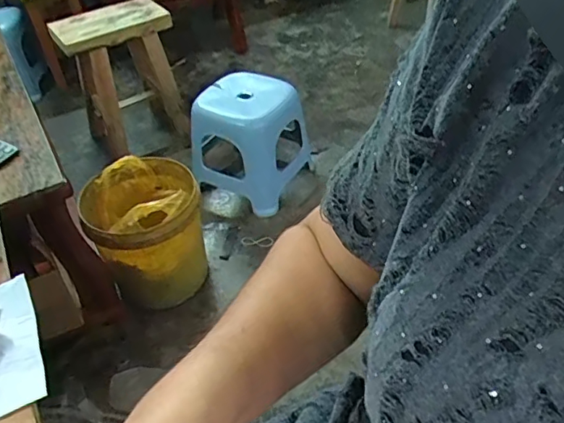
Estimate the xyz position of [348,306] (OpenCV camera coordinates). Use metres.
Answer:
(0.049, 0.069, 0.380)

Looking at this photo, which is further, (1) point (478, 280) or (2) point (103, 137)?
(2) point (103, 137)

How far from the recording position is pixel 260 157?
1451mm

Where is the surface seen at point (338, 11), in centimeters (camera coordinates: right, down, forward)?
(28.1, -99.1, 258.0)

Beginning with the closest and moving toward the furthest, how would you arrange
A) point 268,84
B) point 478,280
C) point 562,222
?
point 562,222, point 478,280, point 268,84

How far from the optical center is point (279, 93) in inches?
58.03

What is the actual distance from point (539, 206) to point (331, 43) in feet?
7.59

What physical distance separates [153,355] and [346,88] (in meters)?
1.34

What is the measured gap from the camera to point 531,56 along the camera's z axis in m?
0.20

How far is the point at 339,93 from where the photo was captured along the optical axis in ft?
6.82

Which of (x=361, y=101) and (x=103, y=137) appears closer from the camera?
(x=103, y=137)

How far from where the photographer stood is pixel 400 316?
0.770ft

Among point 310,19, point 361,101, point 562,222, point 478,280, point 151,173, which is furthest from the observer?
point 310,19

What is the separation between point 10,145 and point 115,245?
0.941 feet

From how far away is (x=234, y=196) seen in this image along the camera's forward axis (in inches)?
63.66

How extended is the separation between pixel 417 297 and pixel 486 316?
0.100 ft

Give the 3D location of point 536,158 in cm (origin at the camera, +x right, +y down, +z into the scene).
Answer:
(9.8, -2.1, 20.1)

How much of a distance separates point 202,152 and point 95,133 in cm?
47.5

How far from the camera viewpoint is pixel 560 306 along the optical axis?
18.7 centimetres

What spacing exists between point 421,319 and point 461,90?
10.0 cm

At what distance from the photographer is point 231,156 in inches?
64.49

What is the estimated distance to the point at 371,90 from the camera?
2.06 metres

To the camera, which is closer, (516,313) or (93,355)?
(516,313)
